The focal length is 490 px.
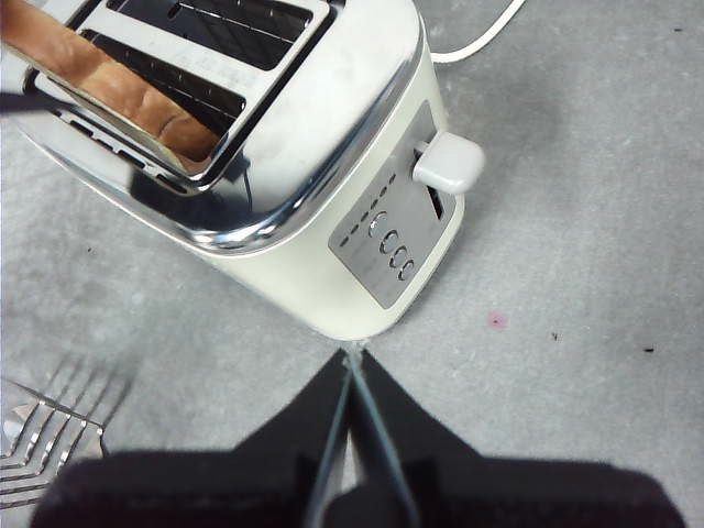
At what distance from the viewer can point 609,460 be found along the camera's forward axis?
287 mm

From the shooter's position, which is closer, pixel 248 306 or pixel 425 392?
pixel 425 392

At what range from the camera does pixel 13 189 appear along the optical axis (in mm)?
540

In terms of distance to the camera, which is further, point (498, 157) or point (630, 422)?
point (498, 157)

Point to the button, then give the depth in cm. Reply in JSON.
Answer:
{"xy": [448, 163], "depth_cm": 23.9}

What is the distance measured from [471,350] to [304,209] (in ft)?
0.600

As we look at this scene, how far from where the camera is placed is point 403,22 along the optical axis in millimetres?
219

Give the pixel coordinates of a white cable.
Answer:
(485, 37)

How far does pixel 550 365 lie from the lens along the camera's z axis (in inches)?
12.38

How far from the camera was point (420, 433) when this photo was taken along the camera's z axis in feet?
0.285

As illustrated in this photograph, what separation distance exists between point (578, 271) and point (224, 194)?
239 mm

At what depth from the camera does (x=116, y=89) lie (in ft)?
0.679

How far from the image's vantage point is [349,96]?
0.684 ft

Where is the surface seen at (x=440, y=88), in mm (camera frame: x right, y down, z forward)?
(67, -147, 420)

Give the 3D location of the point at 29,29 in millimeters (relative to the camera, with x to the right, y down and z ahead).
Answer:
(-130, -91, 193)

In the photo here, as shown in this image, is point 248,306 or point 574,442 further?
point 248,306

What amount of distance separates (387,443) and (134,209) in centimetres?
19.0

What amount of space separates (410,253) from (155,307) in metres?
0.248

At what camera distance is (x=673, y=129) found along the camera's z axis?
347 millimetres
